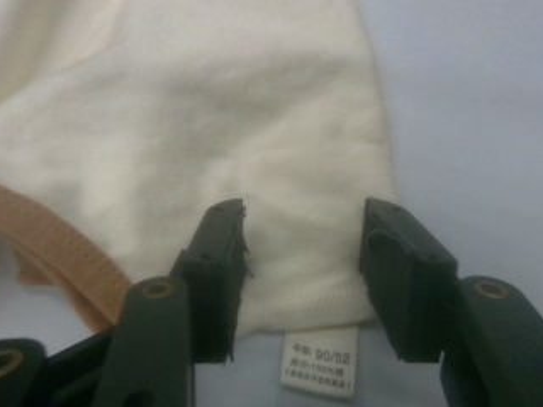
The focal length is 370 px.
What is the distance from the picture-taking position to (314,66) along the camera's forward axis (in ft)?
0.430

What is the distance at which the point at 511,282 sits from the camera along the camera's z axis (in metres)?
0.108

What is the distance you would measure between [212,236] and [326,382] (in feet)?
0.188

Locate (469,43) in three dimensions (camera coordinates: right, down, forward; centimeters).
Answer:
(7.4, -6.0, 13.7)

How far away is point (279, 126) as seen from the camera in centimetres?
12.8

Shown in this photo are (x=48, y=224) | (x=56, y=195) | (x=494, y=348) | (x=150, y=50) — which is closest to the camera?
(x=494, y=348)

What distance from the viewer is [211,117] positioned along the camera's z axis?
0.436ft

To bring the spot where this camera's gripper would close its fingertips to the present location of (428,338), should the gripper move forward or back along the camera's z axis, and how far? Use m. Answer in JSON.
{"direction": "back", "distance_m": 0.041}

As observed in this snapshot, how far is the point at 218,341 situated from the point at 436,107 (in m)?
0.107

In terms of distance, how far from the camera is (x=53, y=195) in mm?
122

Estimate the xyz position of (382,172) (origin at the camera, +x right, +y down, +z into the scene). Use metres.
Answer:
(0.033, -0.009, 0.110)

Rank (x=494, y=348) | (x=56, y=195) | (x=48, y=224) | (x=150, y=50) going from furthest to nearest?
(x=150, y=50) > (x=56, y=195) > (x=48, y=224) > (x=494, y=348)

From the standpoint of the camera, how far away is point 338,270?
99 mm

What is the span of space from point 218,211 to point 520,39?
12.9 centimetres

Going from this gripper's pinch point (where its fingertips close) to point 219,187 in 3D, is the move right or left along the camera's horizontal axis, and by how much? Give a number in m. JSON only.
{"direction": "left", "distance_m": 0.026}

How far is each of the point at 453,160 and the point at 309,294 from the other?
67 mm

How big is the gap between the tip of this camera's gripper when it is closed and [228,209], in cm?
2.6

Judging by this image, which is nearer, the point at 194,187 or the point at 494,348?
the point at 494,348

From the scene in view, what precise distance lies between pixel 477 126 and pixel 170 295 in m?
0.114

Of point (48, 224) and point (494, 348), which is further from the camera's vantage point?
point (48, 224)

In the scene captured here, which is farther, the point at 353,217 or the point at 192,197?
the point at 192,197

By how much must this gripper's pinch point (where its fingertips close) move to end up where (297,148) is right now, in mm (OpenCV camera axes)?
(0, -25, 8)

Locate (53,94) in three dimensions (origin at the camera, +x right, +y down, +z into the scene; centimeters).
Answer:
(-8.3, -4.2, 14.0)

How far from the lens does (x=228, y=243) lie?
80mm

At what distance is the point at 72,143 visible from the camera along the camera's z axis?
0.434 feet

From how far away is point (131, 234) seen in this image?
0.117 m
